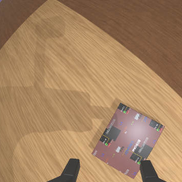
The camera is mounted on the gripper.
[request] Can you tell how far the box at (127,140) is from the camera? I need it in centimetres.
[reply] Depth: 25.9 centimeters.
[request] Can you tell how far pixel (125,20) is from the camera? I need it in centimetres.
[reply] Depth: 130.8 centimeters.
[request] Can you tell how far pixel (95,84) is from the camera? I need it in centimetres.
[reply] Depth: 35.4 centimeters.
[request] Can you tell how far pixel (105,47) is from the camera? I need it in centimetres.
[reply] Depth: 37.0 centimeters.
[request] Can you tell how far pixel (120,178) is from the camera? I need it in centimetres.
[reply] Depth: 27.5 centimeters.
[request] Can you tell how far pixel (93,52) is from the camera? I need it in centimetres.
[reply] Depth: 38.0 centimeters.
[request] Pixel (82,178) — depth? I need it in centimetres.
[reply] Around 30.4 centimeters.
